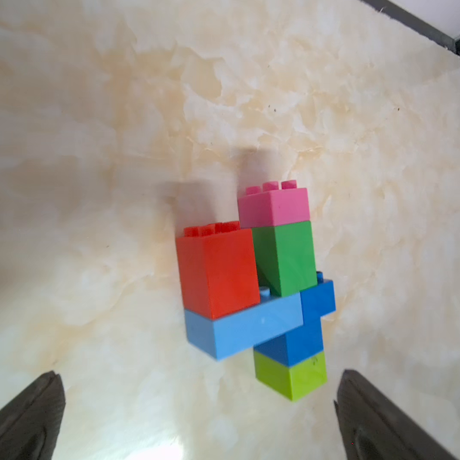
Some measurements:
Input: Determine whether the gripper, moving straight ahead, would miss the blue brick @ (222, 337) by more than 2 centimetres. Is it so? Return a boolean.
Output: True
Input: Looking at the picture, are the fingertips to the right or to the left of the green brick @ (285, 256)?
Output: Left
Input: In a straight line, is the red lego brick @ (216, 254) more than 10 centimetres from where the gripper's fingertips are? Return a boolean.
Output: False
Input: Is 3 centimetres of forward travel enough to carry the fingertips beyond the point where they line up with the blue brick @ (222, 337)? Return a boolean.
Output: False
